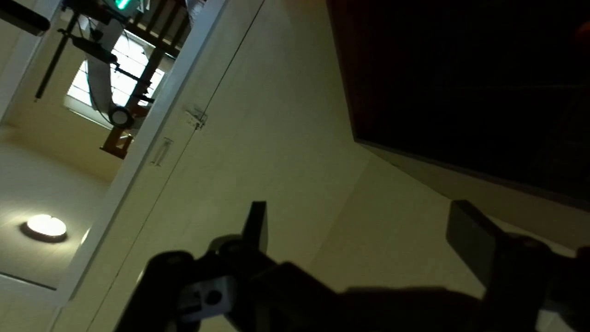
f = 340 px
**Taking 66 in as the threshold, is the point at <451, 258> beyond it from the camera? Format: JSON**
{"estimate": false}

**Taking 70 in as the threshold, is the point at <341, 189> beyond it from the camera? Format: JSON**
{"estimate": false}

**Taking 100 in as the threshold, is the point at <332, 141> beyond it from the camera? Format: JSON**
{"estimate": false}

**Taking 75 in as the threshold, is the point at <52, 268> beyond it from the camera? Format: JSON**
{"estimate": false}

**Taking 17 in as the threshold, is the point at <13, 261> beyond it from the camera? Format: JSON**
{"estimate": true}

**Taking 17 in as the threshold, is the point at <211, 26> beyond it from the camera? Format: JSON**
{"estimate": true}

